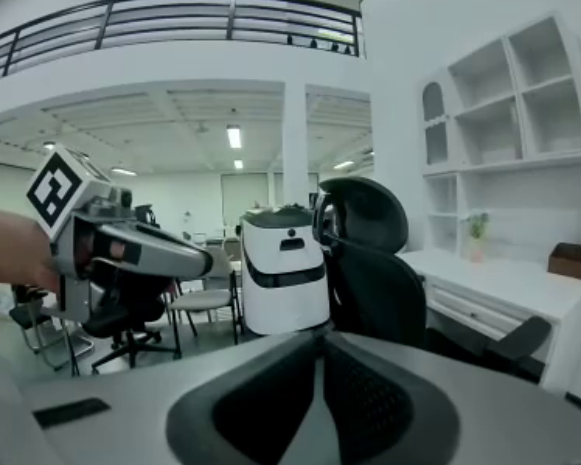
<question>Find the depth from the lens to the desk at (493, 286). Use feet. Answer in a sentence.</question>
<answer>From the viewpoint of this photo, the desk at (493, 286) is 2.3 ft away.</answer>
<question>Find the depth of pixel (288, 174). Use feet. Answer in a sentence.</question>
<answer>From the viewpoint of this photo, pixel (288, 174) is 7.5 ft away.</answer>
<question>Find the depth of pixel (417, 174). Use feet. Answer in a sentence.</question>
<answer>From the viewpoint of this photo, pixel (417, 174) is 5.6 ft away.</answer>
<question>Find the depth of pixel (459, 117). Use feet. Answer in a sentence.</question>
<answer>From the viewpoint of this photo, pixel (459, 117) is 3.4 ft away.</answer>
